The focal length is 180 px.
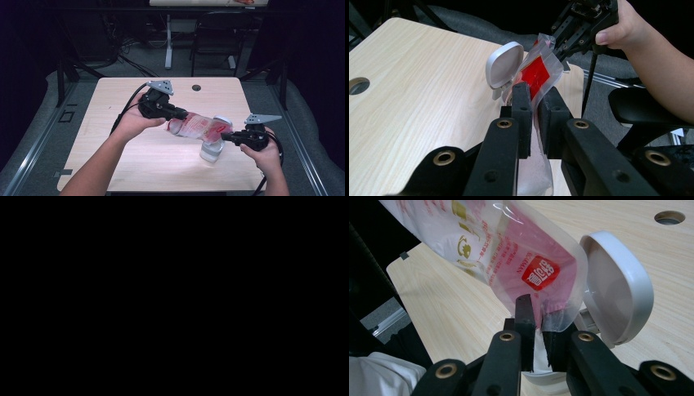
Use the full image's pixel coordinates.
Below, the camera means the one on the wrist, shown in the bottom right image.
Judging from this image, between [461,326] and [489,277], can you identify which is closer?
[489,277]

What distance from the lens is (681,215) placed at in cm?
35.2

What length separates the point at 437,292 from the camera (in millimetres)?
409

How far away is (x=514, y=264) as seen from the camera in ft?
0.354

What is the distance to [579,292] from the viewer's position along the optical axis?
88 mm

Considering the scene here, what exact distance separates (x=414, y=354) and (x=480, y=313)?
0.667 ft

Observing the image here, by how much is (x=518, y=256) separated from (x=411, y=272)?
1.622ft

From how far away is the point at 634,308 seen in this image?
0.097 m

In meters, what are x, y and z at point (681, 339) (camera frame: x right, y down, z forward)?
(0.207, 0.053, 0.227)

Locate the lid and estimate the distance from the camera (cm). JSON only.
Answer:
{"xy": [618, 289], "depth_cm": 11.2}

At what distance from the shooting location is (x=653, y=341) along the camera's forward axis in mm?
234

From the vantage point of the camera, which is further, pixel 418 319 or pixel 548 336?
pixel 418 319

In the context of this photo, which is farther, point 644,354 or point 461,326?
point 461,326

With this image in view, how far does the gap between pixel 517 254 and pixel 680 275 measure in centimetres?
30.8

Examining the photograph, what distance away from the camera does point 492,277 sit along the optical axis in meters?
0.126

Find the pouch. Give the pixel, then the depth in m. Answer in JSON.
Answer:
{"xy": [512, 261], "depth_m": 0.107}

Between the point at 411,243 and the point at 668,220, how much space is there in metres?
1.160

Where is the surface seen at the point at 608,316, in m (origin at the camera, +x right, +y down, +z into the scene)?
(0.071, 0.016, 0.142)

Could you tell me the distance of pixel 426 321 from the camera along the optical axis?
0.365 meters
